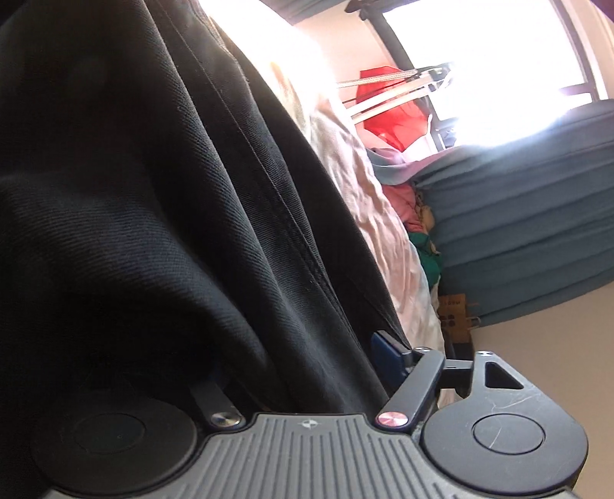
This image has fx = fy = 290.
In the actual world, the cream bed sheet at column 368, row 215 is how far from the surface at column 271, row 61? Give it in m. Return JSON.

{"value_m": 0.28}

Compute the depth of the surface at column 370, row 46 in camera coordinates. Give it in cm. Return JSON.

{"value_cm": 118}

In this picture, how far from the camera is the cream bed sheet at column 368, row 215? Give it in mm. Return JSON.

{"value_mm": 446}

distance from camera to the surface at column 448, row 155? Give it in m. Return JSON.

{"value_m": 1.18}

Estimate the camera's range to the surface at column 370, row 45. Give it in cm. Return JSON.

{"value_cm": 118}

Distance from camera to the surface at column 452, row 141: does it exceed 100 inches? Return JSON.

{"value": false}

